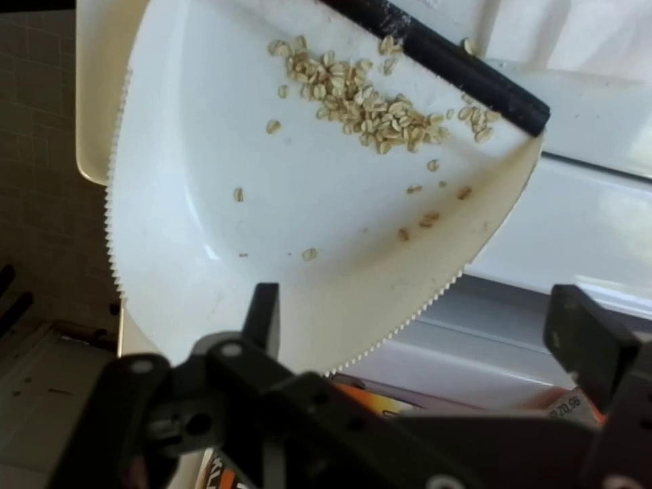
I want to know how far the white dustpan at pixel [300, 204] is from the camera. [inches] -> 12.2 in.
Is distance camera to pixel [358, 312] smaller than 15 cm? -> No.
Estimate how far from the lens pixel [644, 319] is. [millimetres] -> 330 mm.
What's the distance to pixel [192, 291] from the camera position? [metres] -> 0.302 m.
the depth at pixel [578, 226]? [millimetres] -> 305 mm.
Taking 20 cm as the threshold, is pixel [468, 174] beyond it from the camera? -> Yes.
